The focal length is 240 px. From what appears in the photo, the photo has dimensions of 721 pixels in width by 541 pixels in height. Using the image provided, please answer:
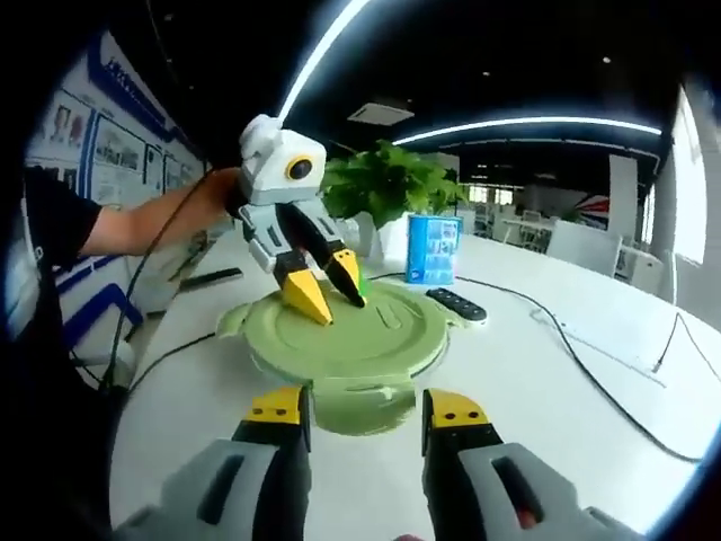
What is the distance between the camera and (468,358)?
24.9cm

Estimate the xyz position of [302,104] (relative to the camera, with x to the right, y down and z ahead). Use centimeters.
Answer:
(-120.3, -300.9, 321.0)

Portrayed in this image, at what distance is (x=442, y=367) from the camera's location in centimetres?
23.7

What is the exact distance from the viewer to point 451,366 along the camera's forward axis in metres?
0.237

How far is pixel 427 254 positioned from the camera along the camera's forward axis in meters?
0.446

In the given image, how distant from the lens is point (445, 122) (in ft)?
12.247

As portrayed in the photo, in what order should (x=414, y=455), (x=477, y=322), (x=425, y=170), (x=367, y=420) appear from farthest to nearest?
1. (x=425, y=170)
2. (x=477, y=322)
3. (x=414, y=455)
4. (x=367, y=420)

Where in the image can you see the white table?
[586,417]

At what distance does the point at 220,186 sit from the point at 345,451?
0.964 ft

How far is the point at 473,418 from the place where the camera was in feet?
0.236

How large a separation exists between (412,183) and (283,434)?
52.1 centimetres

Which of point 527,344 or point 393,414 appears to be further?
point 527,344

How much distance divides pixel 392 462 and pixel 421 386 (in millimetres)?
90

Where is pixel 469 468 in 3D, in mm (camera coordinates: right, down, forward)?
(27, 52, 46)

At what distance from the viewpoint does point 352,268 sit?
222 millimetres

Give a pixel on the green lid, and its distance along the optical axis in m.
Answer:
(344,338), 0.172 m

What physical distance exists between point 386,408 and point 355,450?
0.237ft

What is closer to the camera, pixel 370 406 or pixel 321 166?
pixel 370 406

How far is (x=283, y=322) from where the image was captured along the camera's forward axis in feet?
0.607
